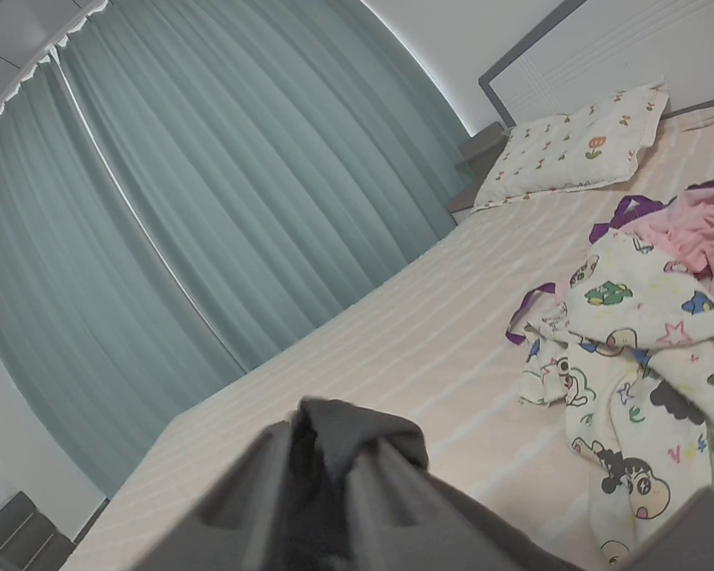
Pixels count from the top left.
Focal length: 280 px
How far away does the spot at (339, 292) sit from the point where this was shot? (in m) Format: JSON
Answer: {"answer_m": 1.39}
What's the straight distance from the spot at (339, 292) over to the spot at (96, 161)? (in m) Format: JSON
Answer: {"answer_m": 1.52}
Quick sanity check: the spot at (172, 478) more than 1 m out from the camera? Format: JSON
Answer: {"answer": false}
